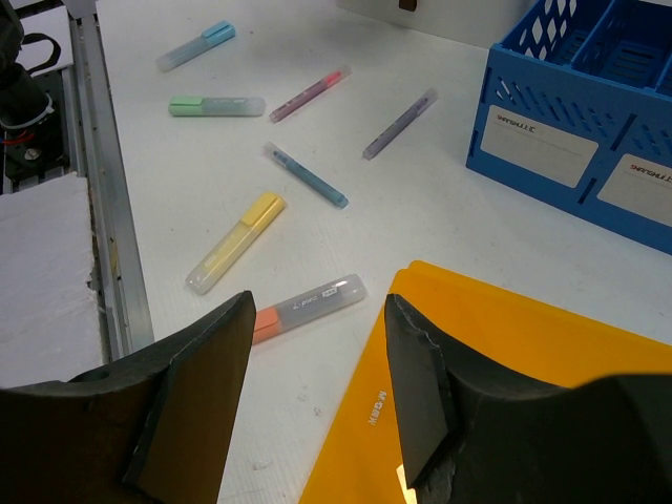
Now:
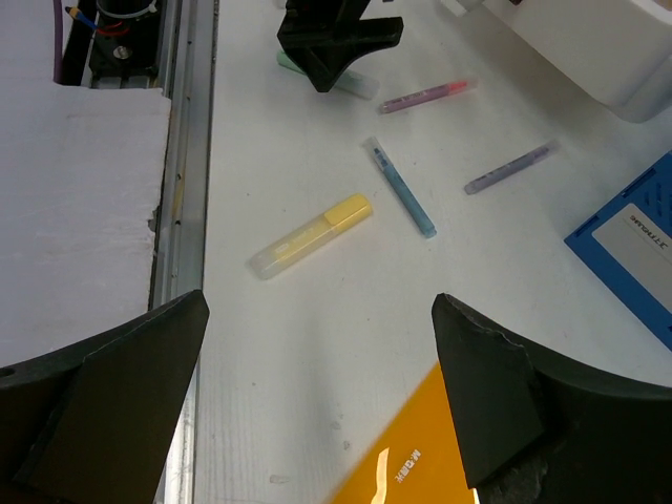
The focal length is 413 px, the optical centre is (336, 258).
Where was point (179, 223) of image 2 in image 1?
[120, 278]
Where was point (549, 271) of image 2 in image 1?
[460, 196]
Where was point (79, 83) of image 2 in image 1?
[3, 192]
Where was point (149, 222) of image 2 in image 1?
[89, 283]
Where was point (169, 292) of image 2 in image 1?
[125, 339]
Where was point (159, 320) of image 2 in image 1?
on the gripper
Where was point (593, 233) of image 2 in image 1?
[481, 147]
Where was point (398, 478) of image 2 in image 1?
[371, 421]
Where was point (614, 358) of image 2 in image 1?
[543, 247]
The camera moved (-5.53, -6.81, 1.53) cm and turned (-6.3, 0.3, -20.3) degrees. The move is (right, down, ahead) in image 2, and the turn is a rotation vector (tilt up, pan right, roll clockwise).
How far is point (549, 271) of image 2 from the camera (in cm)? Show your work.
Same point in image 1: (460, 196)
Lens distortion: small
Corrected for the turn = (460, 196) rotated by (6.3, -0.3, 20.3) degrees = (482, 197)
Parallax in y = 197 - 271 = -74 px
Pixels from centre = 197 - 258 = -61 px
Depth = (focal length · move down - pixels from centre · move ahead) / parallax = (413 · (-6.81) - (-61) · 1.53) / (-74) = (-2812.53 - (-93.33)) / (-74) = -2719.2 / (-74) = 36.7 cm
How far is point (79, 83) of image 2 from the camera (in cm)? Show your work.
Same point in image 1: (3, 192)
Lens distortion: small
Corrected for the turn = (3, 192) rotated by (6.3, -0.3, 20.3) degrees = (40, 27)
Parallax in y = 27 - 83 = -56 px
Pixels from centre = 27 - 258 = -231 px
Depth = (focal length · move down - pixels from centre · move ahead) / parallax = (413 · (-6.81) - (-231) · 1.53) / (-56) = (-2812.53 - (-353.43)) / (-56) = -2459.1 / (-56) = 43.9 cm
